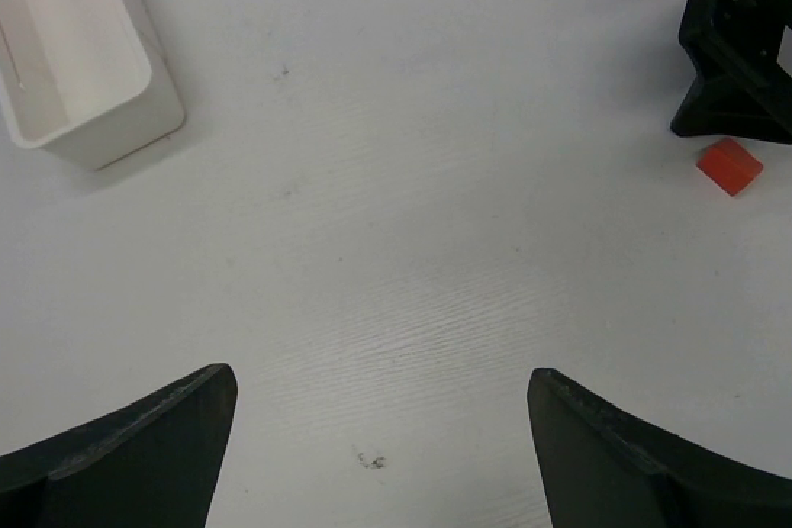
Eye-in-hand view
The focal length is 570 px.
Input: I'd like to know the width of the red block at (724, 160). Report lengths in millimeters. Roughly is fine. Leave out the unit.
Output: 30
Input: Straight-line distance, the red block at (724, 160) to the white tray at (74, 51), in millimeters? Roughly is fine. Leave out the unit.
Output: 457
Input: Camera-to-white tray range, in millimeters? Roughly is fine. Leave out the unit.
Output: 419
